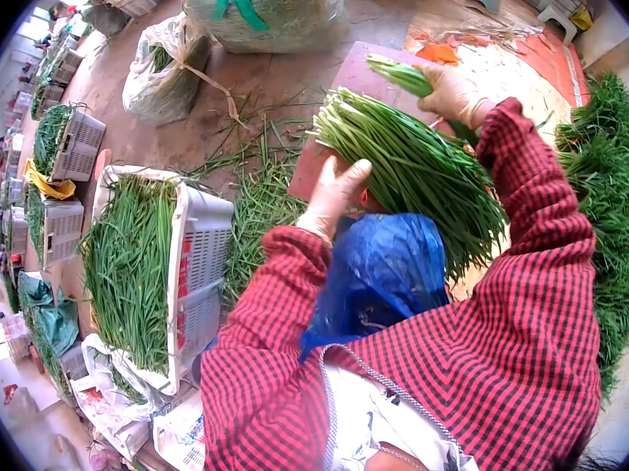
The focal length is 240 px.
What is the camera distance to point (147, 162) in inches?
37.72

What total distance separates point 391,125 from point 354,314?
32.0cm

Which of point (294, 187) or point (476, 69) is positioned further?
point (476, 69)

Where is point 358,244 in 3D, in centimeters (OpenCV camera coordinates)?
(6.5, 1.4, 35.5)

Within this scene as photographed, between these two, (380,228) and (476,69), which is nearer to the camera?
(380,228)

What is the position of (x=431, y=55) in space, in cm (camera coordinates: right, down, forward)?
(46.2, -73.2, 68.2)

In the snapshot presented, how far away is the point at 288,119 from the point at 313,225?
2.159 ft

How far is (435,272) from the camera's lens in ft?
1.067

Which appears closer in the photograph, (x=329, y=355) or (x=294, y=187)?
(x=329, y=355)

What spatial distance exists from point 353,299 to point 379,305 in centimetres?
4.1

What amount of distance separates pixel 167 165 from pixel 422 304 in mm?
1117

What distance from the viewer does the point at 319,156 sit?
1.586 feet

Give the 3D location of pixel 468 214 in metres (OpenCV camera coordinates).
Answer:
(0.294, -0.042, 0.394)

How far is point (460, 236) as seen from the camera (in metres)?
0.410

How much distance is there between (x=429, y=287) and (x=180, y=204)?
1.758 feet

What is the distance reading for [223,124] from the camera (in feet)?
2.804

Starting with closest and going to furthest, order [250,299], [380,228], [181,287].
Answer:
[250,299]
[380,228]
[181,287]

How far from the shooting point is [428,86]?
264mm

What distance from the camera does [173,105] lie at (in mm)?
772

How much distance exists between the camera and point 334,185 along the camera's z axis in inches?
12.57

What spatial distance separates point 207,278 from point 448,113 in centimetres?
75.7

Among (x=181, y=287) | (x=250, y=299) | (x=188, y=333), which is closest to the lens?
(x=250, y=299)

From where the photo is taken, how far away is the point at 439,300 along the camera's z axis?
32.6 cm
